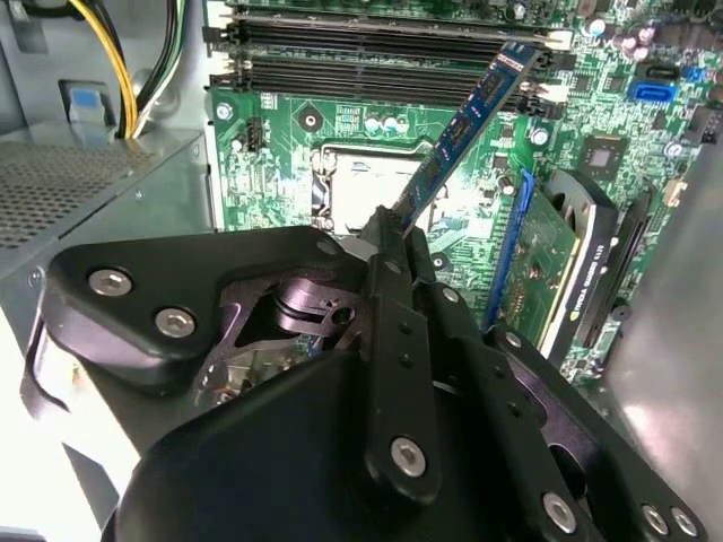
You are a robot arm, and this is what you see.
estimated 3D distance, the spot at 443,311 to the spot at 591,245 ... 8.8 cm
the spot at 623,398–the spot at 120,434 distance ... 29.4 cm
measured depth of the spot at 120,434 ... 6.5 cm
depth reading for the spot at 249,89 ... 21.1 cm
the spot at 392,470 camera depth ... 6.2 cm
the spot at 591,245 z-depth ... 17.3 cm
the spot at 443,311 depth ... 11.9 cm
